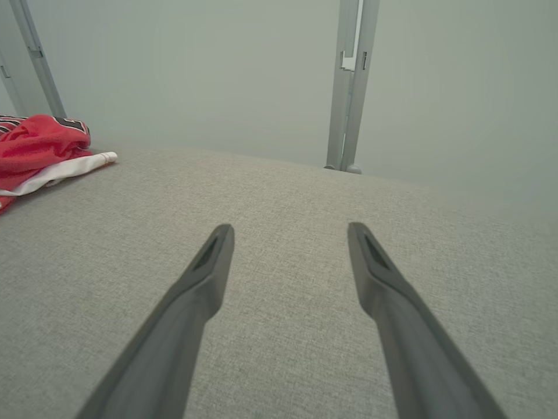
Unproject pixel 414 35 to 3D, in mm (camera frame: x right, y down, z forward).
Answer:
(256, -328, 530)

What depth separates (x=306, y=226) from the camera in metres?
0.296

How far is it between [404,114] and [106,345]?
64.5 cm

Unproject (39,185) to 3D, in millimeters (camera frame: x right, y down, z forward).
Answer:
(-293, -29, 342)

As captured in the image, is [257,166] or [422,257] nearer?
[422,257]

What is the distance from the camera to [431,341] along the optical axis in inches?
2.54

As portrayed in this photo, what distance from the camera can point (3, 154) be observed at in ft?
1.025

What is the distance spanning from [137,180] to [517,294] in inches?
16.70

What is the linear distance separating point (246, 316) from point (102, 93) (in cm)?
89.4

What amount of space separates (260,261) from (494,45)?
22.72 inches

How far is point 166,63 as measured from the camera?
0.711 metres

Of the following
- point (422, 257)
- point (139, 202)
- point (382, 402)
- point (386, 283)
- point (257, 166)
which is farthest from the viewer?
point (257, 166)

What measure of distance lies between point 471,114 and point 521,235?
37.6cm

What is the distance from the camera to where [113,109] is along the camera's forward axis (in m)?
0.846

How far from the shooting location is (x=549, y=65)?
1.571ft

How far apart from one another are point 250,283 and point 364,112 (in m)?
0.537

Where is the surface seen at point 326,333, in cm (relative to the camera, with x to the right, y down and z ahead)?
(3.3, 8.7, 20.0)

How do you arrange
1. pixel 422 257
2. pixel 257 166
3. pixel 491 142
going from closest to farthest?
pixel 422 257 → pixel 257 166 → pixel 491 142

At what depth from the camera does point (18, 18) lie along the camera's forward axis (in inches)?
28.57

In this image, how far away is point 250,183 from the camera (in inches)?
14.62

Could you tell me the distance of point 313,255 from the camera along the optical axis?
260 mm

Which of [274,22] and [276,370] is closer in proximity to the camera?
[276,370]

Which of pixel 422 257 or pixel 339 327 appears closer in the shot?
pixel 339 327
